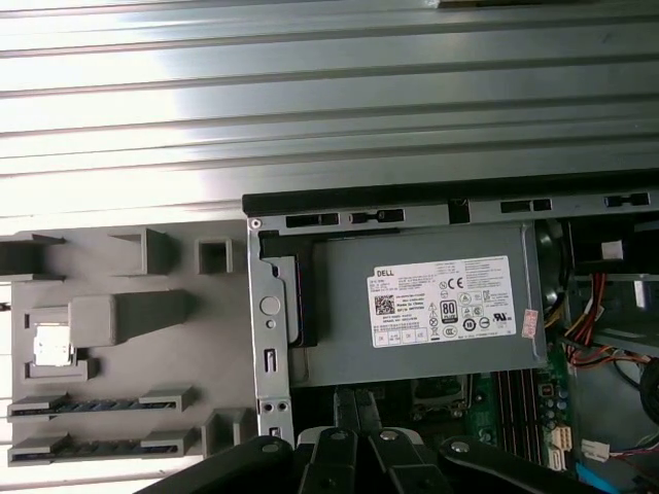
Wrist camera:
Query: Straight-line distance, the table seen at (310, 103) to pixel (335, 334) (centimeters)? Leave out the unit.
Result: 25.2
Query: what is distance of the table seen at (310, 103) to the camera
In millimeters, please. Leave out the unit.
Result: 385
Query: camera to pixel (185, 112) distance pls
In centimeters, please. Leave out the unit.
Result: 38.3
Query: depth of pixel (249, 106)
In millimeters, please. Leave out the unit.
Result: 384
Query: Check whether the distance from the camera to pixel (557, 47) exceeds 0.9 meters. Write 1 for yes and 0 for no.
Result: 0
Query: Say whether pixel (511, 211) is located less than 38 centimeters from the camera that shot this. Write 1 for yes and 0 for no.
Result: 1
